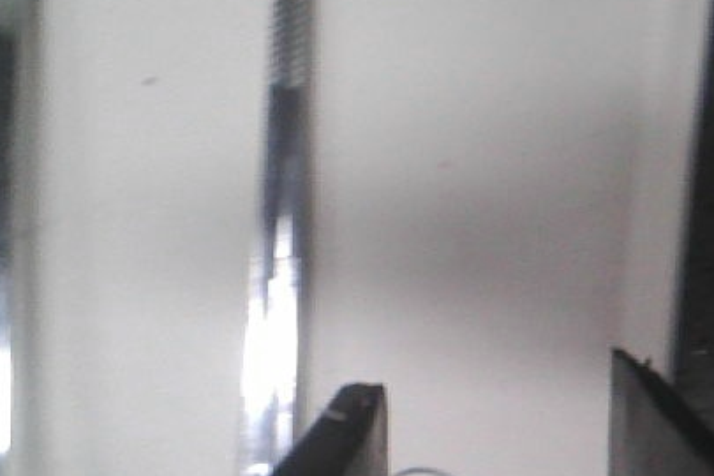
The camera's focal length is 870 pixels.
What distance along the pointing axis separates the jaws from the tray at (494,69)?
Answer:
Estimated 84mm.
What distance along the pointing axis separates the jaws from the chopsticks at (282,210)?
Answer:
Estimated 75mm.
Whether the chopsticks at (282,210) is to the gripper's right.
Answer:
no
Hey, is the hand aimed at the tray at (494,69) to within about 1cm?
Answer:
no
